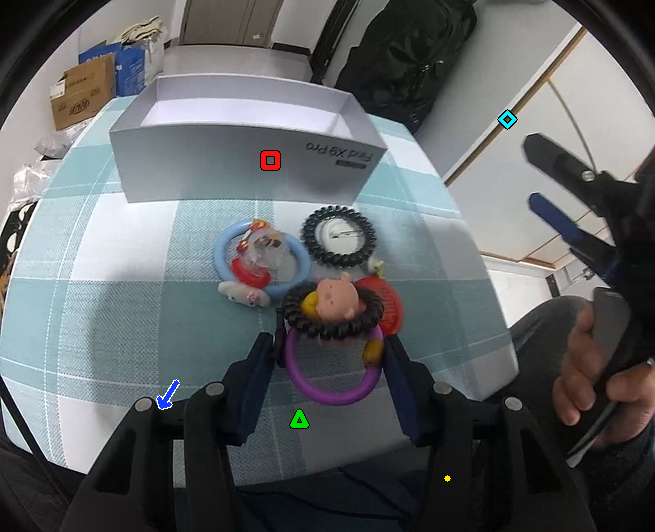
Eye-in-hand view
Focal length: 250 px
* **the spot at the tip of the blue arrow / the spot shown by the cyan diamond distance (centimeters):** 55
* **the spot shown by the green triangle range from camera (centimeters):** 12
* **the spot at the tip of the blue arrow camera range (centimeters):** 6
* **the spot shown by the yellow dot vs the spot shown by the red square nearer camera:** spot shown by the yellow dot
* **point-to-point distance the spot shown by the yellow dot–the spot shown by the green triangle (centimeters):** 9
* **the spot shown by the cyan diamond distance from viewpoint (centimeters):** 29
